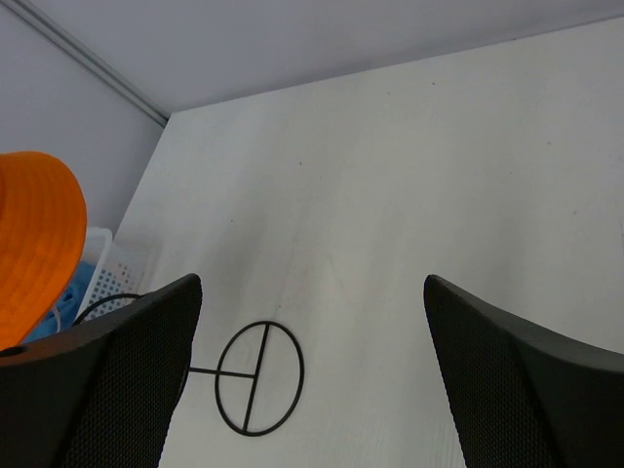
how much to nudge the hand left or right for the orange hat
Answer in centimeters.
left: 19.4
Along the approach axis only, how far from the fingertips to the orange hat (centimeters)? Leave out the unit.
8.2
